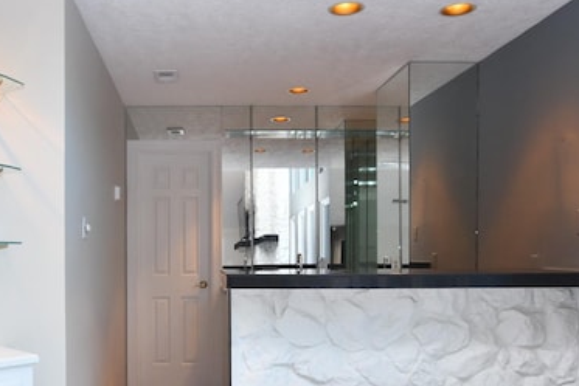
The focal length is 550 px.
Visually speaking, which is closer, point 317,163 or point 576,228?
point 576,228

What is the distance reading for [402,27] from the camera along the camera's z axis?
3.15m

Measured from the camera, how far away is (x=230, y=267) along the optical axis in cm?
463

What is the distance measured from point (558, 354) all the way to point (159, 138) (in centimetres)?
332

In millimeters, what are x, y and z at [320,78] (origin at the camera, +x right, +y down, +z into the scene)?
(197, -785, 3981)

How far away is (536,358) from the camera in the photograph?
273cm

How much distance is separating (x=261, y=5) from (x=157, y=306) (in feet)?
9.18

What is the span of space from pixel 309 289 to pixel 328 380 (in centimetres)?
46

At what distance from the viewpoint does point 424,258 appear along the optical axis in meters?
3.93

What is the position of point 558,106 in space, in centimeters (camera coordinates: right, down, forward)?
(132, -42, 301)

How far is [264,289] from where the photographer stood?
96.0 inches

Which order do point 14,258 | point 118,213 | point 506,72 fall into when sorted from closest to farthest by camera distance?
point 14,258 < point 506,72 < point 118,213

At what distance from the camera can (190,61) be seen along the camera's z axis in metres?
3.50

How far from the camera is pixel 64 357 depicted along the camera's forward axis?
2304 mm

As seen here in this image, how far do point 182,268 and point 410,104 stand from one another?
2.24m

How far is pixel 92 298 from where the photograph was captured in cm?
293

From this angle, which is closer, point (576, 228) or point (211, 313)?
point (576, 228)

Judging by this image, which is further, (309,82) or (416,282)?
(309,82)

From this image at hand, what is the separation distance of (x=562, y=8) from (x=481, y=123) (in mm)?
874

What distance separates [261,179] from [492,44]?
1991 millimetres

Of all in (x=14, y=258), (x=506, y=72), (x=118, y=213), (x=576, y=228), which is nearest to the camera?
(x=14, y=258)

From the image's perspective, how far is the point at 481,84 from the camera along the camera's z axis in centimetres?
376

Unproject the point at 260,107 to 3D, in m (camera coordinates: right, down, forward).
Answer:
(-0.27, -0.71, 4.78)
